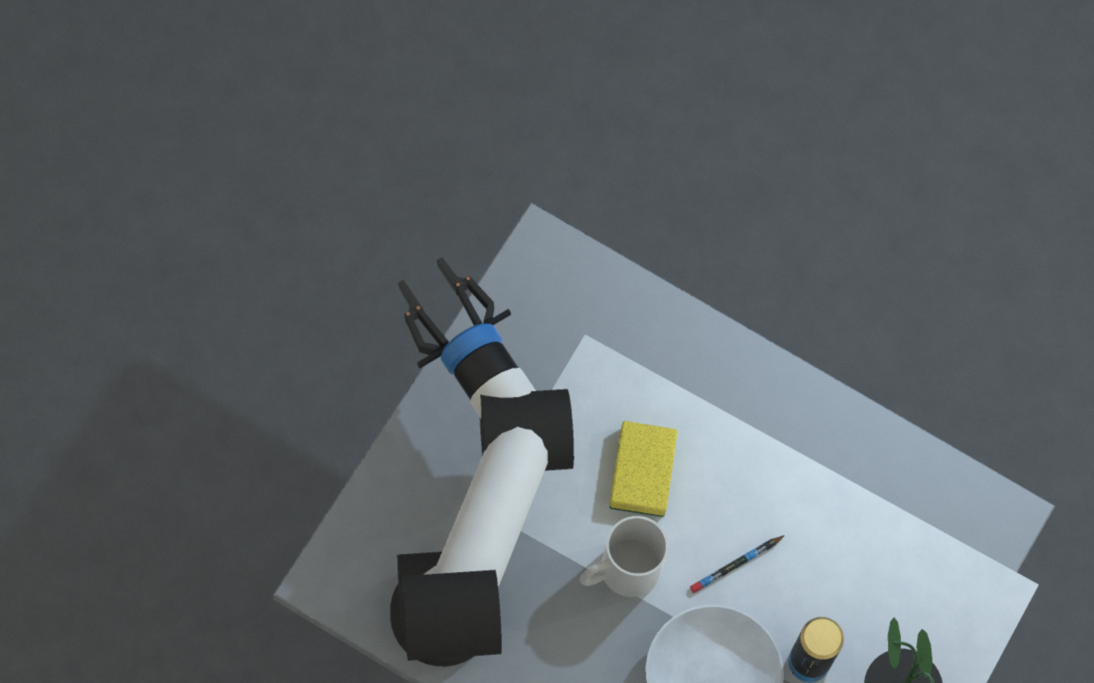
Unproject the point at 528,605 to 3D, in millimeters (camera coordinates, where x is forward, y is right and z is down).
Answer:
(4027, -23, 332)

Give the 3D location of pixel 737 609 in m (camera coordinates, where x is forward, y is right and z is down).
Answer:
(3.993, 0.236, 0.333)

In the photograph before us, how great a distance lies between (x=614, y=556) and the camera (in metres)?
4.049

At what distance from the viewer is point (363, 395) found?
15.754ft

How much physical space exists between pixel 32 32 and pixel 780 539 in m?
1.592

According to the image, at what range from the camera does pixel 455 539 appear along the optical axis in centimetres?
376.9

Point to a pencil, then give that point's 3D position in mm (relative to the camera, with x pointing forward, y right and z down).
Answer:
(735, 564), at (4047, 237, 282)

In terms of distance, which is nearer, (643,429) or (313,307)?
(643,429)

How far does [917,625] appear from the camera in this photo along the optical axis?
13.264 feet

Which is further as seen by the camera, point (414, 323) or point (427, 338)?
point (427, 338)

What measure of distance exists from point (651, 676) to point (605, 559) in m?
0.157

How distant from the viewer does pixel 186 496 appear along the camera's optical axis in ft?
15.543

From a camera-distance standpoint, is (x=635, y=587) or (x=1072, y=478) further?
(x=1072, y=478)

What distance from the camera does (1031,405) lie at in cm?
484.8

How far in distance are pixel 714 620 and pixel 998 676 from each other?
847mm

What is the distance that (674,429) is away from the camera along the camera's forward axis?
4080mm

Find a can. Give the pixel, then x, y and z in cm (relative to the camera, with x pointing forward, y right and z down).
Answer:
(815, 649), at (388.8, 32.5, 37.3)

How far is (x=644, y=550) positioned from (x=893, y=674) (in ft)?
1.169

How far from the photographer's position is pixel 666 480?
405.6 centimetres
